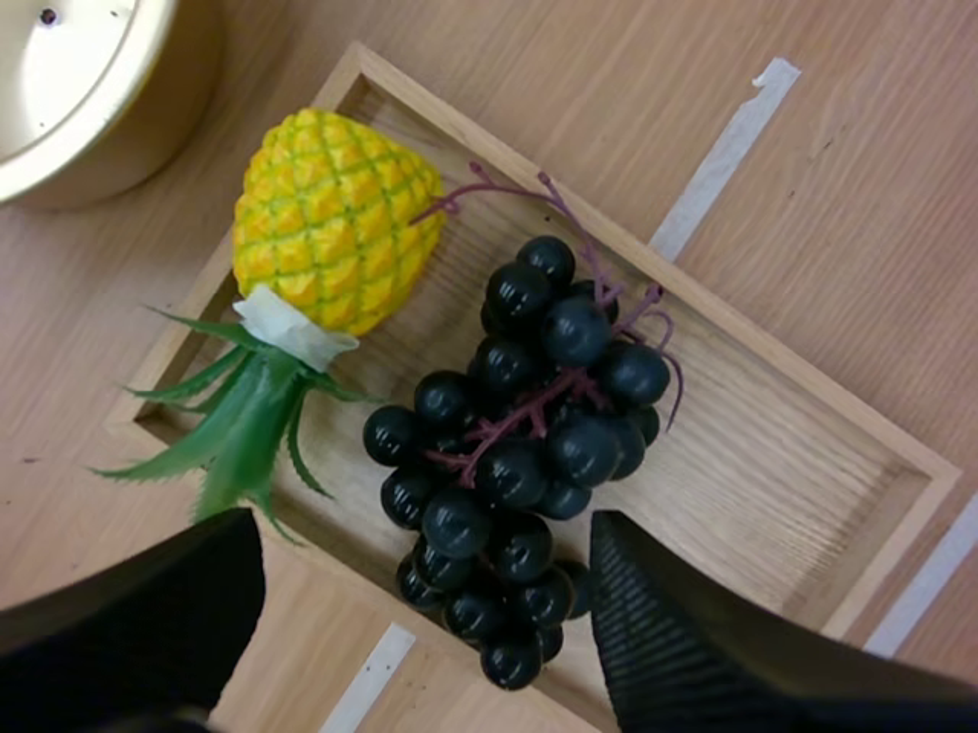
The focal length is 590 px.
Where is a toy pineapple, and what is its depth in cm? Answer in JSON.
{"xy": [329, 222], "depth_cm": 16.0}
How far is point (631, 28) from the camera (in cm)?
21.8
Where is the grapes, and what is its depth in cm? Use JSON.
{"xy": [520, 460], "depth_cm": 17.2}
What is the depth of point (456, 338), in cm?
21.9
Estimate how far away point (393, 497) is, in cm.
18.8
